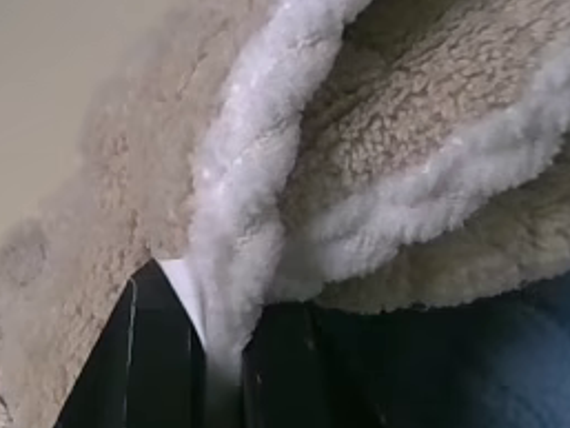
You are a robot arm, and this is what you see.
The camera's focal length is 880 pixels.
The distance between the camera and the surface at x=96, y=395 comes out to 91 mm.
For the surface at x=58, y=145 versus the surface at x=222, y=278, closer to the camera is the surface at x=222, y=278.
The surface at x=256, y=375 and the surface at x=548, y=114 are 45 mm apart.
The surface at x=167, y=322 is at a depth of 100 mm.
